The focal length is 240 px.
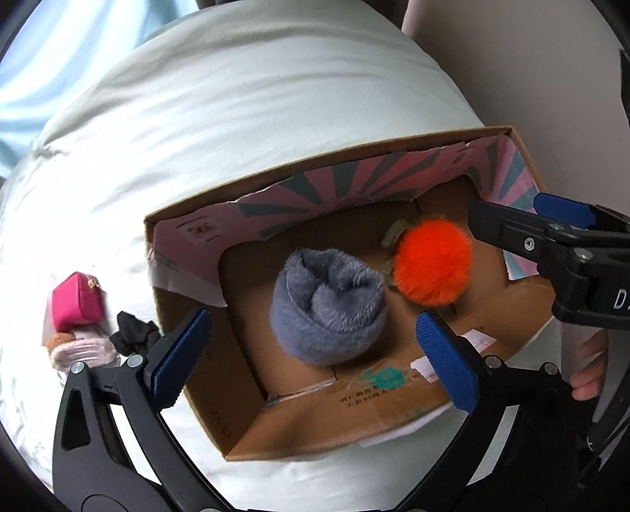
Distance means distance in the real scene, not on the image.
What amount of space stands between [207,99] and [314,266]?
0.255 meters

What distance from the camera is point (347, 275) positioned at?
14.5cm

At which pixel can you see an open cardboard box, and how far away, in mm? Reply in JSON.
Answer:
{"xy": [335, 158], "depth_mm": 129}

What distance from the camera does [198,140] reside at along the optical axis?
229 mm

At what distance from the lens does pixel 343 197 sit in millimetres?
175

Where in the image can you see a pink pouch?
[77, 301]

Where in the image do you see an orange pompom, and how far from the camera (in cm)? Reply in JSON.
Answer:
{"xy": [431, 262], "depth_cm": 15.7}

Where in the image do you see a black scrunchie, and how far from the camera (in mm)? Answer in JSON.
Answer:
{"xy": [132, 333], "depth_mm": 172}

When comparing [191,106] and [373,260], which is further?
[191,106]

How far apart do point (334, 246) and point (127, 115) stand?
35.9cm

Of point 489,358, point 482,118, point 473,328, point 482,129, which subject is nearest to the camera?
point 489,358

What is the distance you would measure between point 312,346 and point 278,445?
70mm

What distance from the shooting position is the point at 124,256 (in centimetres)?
20.5

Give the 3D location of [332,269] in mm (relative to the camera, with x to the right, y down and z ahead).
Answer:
(13, 13, 151)

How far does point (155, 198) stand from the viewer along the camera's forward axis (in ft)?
0.711

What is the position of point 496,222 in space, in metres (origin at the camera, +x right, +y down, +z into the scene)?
(0.075, -0.011, 0.076)

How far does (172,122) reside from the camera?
235 millimetres

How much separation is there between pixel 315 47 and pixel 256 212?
0.297m

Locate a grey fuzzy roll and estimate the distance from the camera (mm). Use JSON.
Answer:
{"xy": [327, 307], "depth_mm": 137}

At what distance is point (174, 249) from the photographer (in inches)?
5.35

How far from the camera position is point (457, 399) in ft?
0.201

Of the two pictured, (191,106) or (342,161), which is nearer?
(342,161)

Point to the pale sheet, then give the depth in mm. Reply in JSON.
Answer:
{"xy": [236, 99], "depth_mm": 241}
